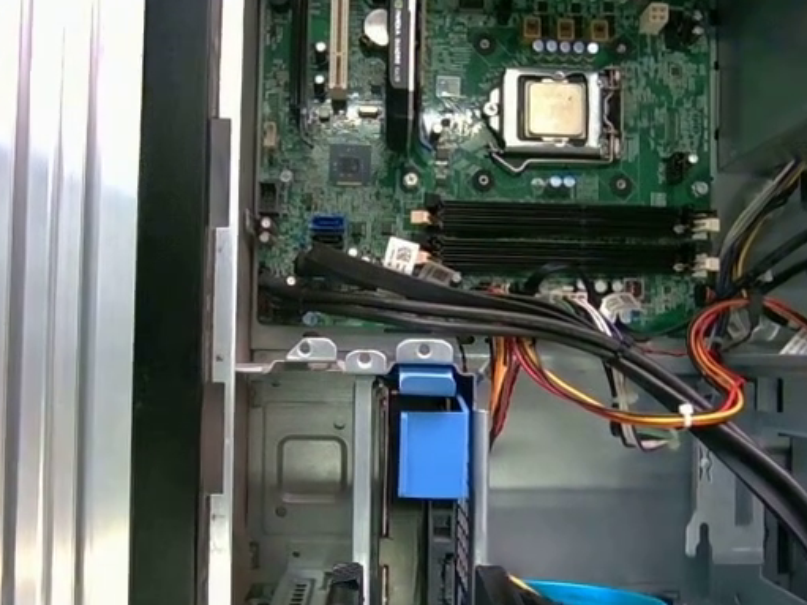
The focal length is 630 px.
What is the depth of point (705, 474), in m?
0.29
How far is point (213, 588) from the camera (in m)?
0.18
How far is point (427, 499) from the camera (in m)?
0.19
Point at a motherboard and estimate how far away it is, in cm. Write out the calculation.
Position in the image: (484, 122)
Endpoints: (261, 130), (711, 144)
Apparent size = √((711 − 261)² + (144 − 130)²) = 450 px
Physical size ≈ 24.3 cm
Depth = focal length × physical size / apparent size = 630 × 24.3 / 450 = 34.0 cm
